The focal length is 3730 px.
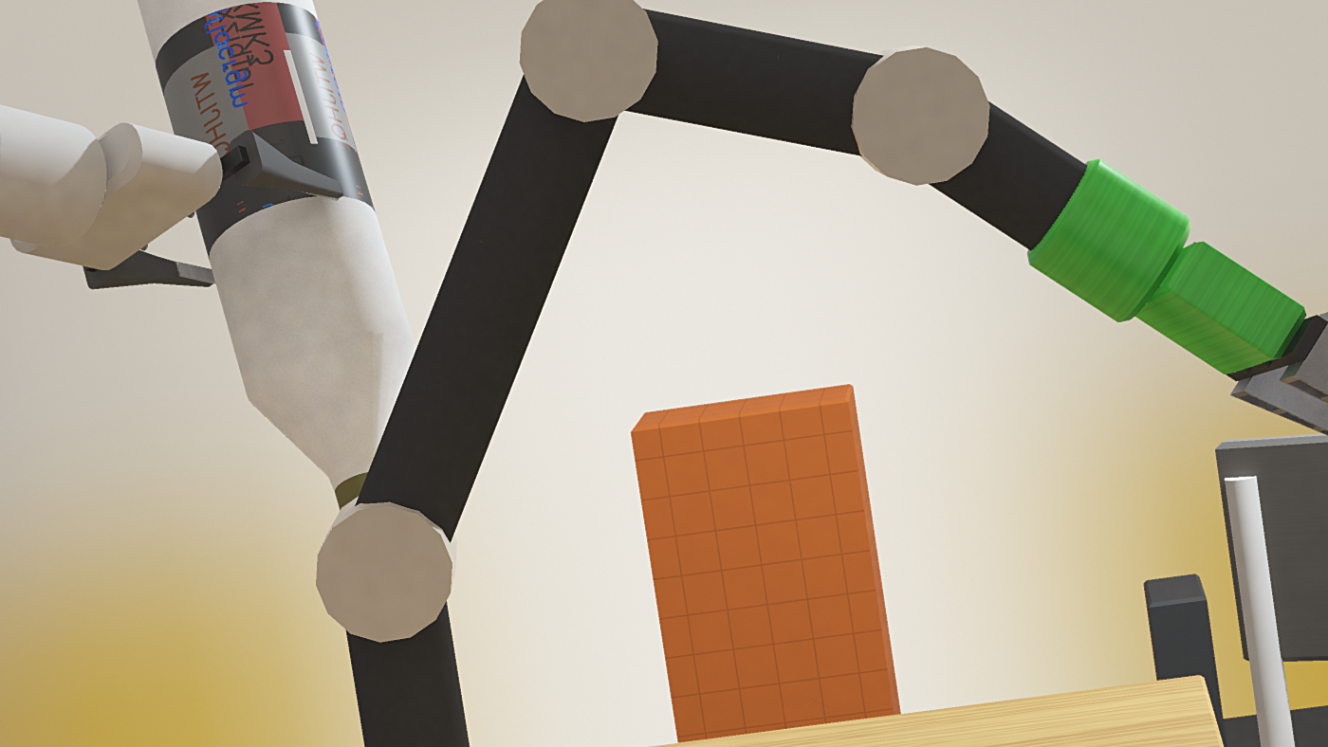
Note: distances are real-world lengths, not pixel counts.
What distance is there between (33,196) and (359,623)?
0.340 metres

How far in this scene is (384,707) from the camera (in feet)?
4.951

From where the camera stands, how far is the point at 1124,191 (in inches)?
59.21

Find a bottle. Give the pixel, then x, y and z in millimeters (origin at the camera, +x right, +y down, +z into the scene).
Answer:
(288, 243), at (-186, -65, 1853)

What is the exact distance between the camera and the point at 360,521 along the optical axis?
4.889ft

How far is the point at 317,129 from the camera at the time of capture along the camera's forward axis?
188.7 centimetres

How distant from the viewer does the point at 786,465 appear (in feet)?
15.153

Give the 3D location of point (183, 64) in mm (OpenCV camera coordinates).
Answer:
(-245, -158, 1906)

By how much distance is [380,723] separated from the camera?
4.957ft

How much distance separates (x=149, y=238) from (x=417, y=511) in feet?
1.232

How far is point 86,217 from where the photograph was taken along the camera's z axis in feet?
5.760

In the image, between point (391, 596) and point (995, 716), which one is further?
point (995, 716)

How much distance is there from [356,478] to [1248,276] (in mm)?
528

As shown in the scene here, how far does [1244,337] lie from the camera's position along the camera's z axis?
1.482 metres

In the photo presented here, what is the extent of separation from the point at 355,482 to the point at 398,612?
0.346m

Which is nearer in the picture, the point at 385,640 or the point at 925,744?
the point at 385,640

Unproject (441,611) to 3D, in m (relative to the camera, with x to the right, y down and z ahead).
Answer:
(-0.090, 0.097, 1.515)

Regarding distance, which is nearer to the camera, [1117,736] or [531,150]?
[531,150]
